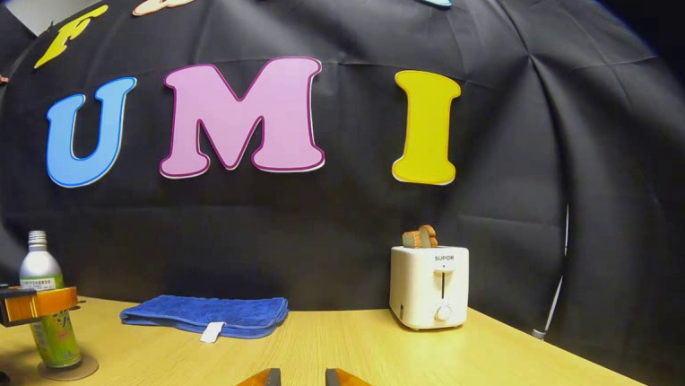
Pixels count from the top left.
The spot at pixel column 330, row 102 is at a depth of 0.64 metres.
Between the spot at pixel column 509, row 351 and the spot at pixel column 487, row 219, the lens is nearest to the spot at pixel column 509, row 351.
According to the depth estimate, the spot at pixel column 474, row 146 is 0.67 metres from the camera.
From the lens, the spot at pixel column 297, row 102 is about 0.63 metres away.
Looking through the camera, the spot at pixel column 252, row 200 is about 0.63 metres away.
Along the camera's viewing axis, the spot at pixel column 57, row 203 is 0.52 metres out.
